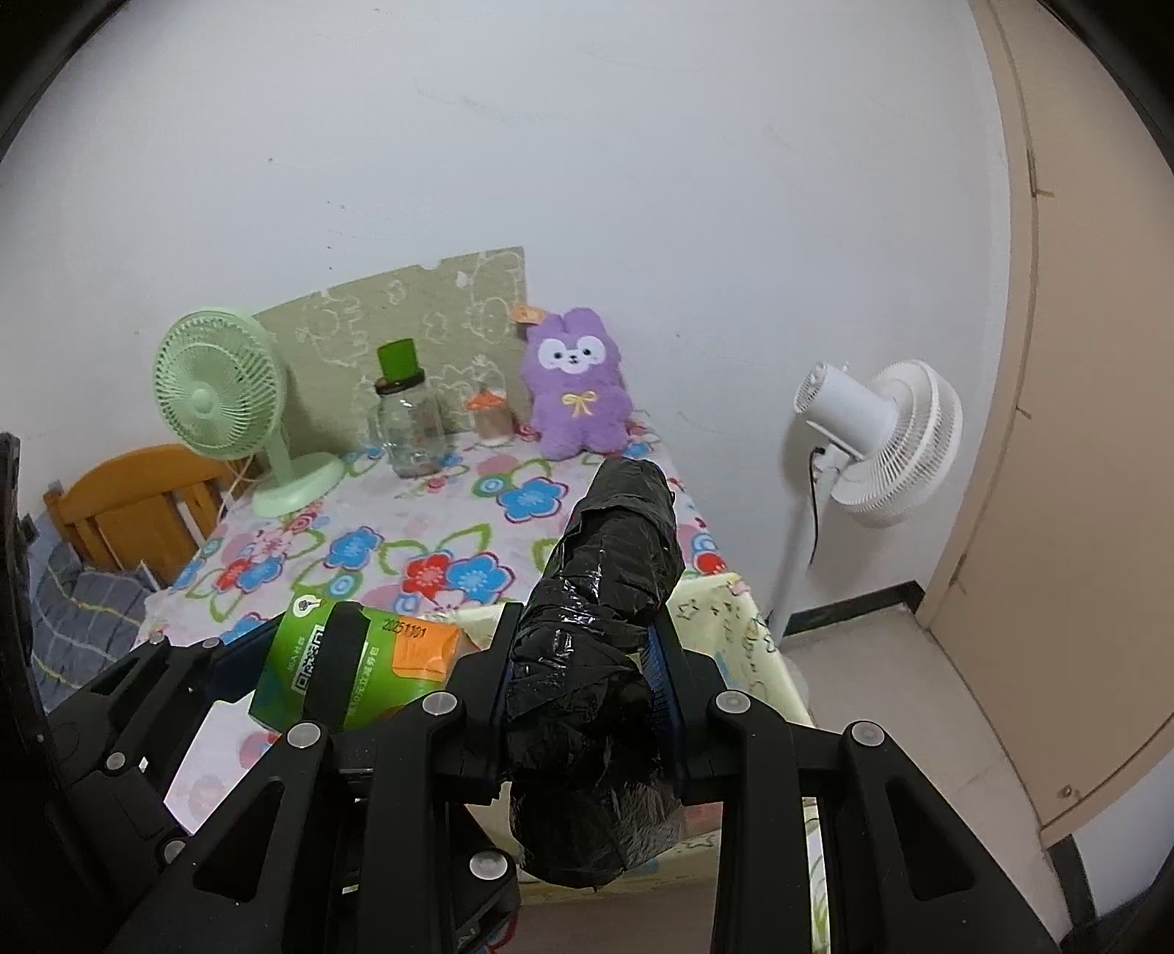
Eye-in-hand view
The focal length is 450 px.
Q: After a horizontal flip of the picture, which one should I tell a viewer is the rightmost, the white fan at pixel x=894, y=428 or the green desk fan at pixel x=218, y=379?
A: the green desk fan
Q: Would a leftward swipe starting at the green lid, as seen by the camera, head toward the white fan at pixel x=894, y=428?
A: no
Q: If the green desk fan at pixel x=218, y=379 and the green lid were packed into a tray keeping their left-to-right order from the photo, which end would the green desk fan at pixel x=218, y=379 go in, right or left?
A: left
